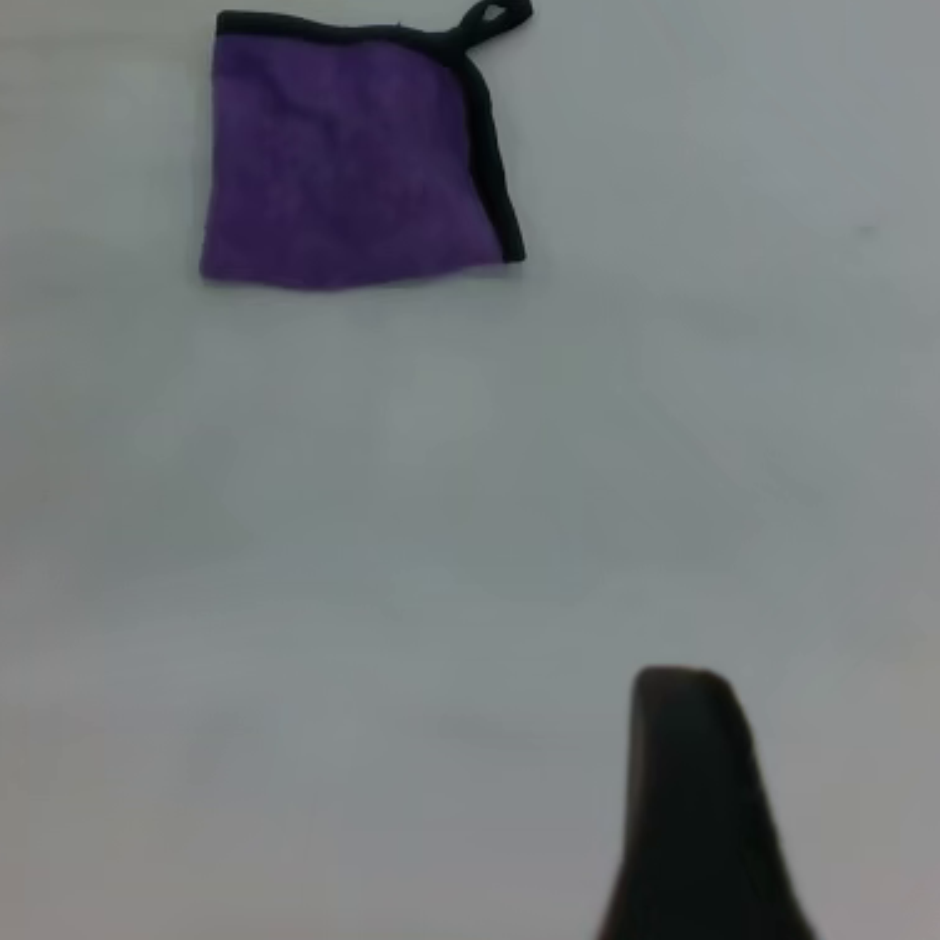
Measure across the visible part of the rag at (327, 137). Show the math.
Physical size ≈ 10.7 cm
Edge pixels: (211, 134), (494, 143)
Apparent size = √((494 − 211)² + (143 − 134)²) = 283 px
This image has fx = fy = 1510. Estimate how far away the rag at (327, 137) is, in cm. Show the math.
Depth = focal length × physical size ÷ apparent size = 1510 × 10.7 ÷ 283 = 57.1 cm
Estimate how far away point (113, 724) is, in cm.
47.3
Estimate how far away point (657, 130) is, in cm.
58.7
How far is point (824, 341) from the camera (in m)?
0.543
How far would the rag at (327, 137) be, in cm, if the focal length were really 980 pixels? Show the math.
Depth = focal length × physical size ÷ apparent size = 980 × 10.7 ÷ 283 = 37.1 cm
